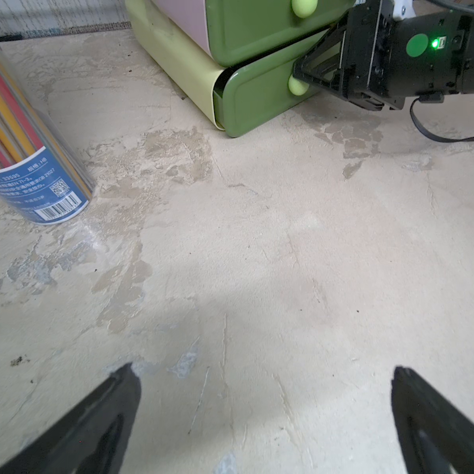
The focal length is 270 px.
distance from fingertips to the blue lid at pixel [37, 188]	9.0 inches
